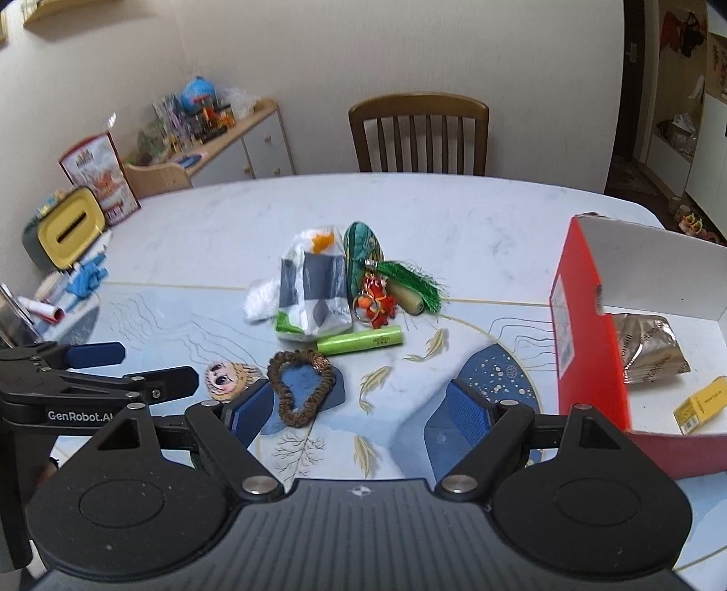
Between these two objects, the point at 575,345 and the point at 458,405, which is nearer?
the point at 458,405

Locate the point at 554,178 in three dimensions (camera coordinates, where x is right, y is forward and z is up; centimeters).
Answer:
(74.2, 109.0, 47.9)

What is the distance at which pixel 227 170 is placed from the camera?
0.85m

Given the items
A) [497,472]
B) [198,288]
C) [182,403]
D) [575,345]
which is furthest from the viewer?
[198,288]

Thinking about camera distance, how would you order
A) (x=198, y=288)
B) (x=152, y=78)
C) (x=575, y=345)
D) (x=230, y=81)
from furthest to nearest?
(x=230, y=81), (x=152, y=78), (x=198, y=288), (x=575, y=345)

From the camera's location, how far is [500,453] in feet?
0.22

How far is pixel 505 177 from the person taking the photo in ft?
3.75

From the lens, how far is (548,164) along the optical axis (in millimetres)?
1058

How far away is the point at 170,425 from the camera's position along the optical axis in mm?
79

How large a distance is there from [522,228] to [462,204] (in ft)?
0.33

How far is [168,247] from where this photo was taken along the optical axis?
52.3 cm

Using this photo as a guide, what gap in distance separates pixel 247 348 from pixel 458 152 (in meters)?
0.98

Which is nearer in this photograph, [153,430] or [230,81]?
[153,430]

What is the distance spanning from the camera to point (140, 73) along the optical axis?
2.504 feet

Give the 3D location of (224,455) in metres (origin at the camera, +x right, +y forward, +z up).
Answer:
(-0.030, 0.065, -0.033)

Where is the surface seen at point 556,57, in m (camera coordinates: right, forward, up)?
(0.645, 0.756, 0.812)

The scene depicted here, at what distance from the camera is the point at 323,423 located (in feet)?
0.91

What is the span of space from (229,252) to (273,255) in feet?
0.26

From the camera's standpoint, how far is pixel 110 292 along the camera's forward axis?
46.8 centimetres

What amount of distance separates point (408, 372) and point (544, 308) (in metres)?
0.16

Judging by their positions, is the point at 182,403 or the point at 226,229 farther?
the point at 226,229

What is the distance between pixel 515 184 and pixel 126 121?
1.02m

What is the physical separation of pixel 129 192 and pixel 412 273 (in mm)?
713
